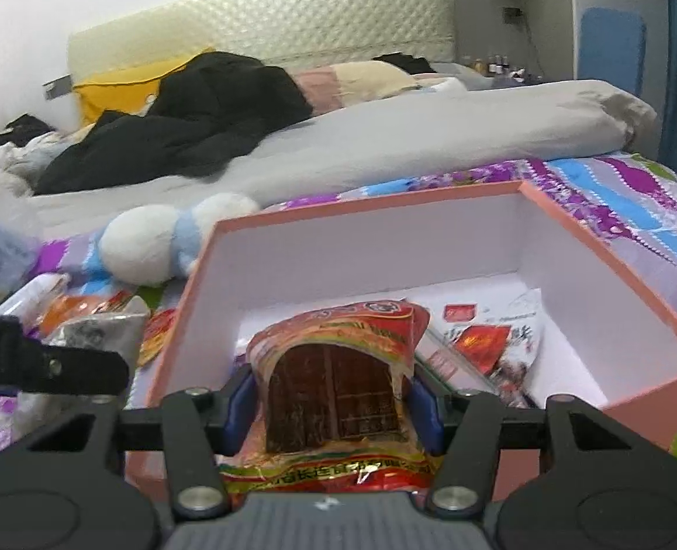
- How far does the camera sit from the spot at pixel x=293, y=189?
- It's 65.1 centimeters away.
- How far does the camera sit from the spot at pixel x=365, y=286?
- It's 48.5 centimeters away.
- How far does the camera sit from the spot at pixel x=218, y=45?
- It's 167.4 centimeters away.
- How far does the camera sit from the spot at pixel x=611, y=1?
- It's 139.5 centimeters away.
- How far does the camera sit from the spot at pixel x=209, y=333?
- It's 35.9 centimeters away.
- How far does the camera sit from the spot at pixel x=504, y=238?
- It's 46.5 centimeters away.
